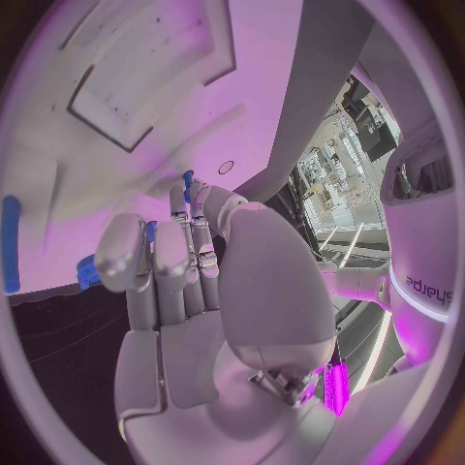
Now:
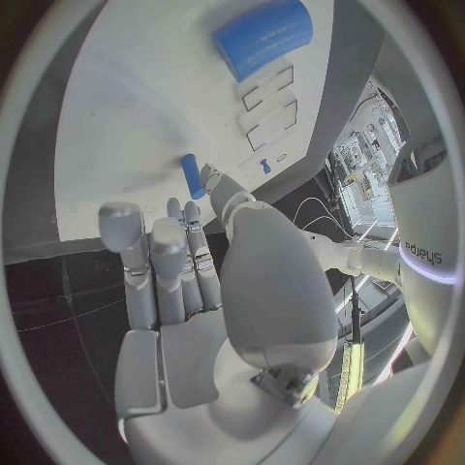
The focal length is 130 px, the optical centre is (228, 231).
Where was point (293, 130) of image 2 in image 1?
[242, 114]
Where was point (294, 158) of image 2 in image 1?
[250, 170]
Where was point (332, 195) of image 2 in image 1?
[297, 211]
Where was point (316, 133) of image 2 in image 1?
[283, 131]
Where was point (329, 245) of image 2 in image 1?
hidden
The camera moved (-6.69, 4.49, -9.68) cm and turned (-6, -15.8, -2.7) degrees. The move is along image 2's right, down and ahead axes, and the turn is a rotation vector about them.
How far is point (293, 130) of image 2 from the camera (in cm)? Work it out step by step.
Match in image 1: (242, 114)
Lens distortion: too large to triangulate
Depth ~ 17.8 cm
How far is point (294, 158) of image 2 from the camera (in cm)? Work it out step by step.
Match in image 1: (250, 170)
Lens distortion: too large to triangulate
Depth ~ 28.4 cm
